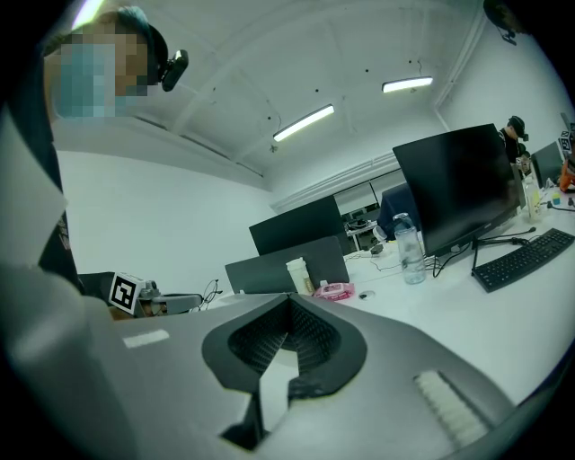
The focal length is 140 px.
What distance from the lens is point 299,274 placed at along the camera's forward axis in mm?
587

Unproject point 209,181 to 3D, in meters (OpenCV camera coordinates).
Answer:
(-1.432, -0.823, 2.146)

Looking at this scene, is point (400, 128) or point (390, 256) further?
point (400, 128)

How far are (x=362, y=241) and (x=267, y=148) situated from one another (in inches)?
133.45

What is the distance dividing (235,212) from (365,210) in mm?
3027

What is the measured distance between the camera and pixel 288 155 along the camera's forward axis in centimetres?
352.1

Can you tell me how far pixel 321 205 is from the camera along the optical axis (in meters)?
0.762

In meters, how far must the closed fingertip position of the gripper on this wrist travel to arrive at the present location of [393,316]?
0.406

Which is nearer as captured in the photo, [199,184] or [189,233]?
[189,233]

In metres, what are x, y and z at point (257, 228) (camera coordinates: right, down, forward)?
(-0.225, 0.005, 0.919)

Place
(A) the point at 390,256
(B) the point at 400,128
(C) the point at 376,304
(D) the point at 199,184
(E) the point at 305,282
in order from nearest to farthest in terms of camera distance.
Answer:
1. (C) the point at 376,304
2. (E) the point at 305,282
3. (A) the point at 390,256
4. (D) the point at 199,184
5. (B) the point at 400,128

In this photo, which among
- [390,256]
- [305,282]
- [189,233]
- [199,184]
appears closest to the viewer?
[305,282]

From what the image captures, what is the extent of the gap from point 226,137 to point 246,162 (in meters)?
0.963

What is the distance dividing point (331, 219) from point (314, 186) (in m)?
2.566

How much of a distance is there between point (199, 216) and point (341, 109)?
11.169ft

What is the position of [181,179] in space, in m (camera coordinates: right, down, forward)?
(-1.631, -0.737, 1.662)

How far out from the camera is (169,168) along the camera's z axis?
1.507m

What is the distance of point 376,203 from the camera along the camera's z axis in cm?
302.3

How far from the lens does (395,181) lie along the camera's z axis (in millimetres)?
2732

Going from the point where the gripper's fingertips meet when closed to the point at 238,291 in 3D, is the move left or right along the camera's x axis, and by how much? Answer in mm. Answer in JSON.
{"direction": "left", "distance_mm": 359}

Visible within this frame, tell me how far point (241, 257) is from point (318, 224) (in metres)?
1.761

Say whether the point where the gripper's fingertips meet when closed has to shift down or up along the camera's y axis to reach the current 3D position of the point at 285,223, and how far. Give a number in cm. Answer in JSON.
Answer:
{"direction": "up", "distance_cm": 8.3}

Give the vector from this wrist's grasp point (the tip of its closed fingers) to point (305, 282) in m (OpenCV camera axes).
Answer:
(0.074, 0.191, 0.472)

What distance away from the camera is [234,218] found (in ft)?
7.692

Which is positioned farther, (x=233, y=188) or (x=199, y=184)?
(x=233, y=188)

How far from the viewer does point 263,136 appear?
2.446m

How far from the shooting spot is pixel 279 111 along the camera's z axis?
7.045ft
